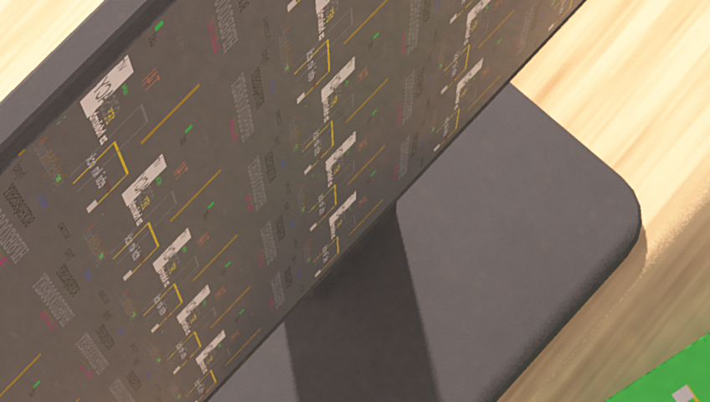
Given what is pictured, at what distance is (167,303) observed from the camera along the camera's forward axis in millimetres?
575

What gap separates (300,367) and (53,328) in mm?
331

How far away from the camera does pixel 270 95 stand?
504mm

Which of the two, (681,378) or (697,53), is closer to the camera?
(681,378)

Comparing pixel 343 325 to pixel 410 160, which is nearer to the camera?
pixel 410 160

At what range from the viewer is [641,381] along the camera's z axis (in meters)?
0.787

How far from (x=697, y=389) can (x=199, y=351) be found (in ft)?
0.784

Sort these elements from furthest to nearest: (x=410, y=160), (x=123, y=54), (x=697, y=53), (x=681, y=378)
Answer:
(x=697, y=53) > (x=681, y=378) > (x=410, y=160) > (x=123, y=54)

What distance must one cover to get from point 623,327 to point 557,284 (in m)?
0.037

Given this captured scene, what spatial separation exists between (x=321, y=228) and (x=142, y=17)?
0.297 meters

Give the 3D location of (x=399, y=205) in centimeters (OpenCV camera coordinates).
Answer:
(2.0, 0.2, 83.8)

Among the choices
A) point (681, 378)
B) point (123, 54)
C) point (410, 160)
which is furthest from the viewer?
point (681, 378)

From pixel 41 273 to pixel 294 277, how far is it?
0.843 feet

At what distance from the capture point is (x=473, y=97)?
73.7 cm

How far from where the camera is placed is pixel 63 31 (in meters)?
0.872

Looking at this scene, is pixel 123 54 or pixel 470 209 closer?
pixel 123 54

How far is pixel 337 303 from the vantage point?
826mm

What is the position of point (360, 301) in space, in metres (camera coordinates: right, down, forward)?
(0.002, 0.045, 0.826)

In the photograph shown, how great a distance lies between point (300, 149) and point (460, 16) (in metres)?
0.084

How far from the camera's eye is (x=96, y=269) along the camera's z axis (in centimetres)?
48.8

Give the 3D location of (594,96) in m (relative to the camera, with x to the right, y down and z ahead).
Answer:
(0.112, -0.049, 0.863)

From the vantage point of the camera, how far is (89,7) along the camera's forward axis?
0.876 meters

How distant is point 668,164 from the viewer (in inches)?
33.60
